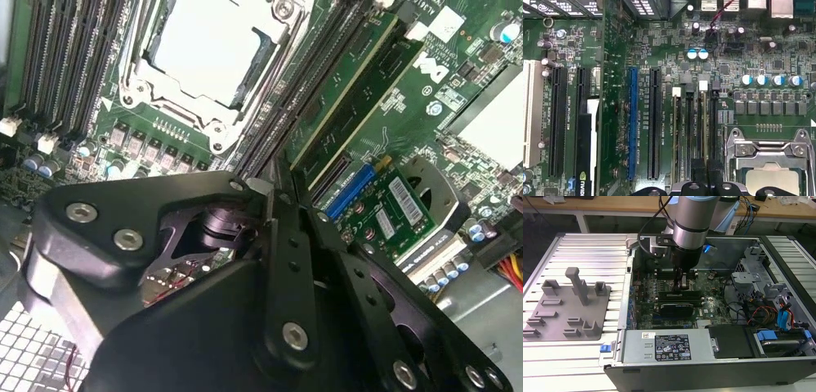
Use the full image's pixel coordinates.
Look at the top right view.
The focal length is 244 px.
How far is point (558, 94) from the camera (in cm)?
19.9
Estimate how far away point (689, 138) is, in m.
0.201
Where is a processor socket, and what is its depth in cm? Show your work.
Pixel: (770, 172)
Opposite edges: (745, 179), (798, 179)
Span in the image = 798 − 745 = 53 px
True span ≈ 4.2 cm
Depth = focal length × true span / span in the image = 244 × 4.2 / 53 = 19.3 cm
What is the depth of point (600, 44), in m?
0.210
